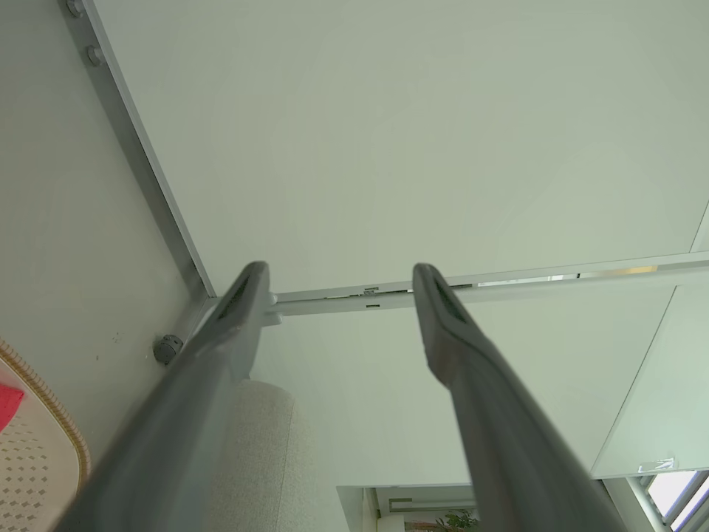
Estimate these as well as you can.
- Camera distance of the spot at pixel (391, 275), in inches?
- Depth: 34.7 in.
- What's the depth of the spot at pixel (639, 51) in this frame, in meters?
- Depth: 0.604 m.
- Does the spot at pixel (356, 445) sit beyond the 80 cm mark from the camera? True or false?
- true
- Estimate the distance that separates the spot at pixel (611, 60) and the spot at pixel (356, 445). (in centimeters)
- Roughly 129.1 cm.
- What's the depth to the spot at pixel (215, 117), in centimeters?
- Its depth is about 66.2 cm.
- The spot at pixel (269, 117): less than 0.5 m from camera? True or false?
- false
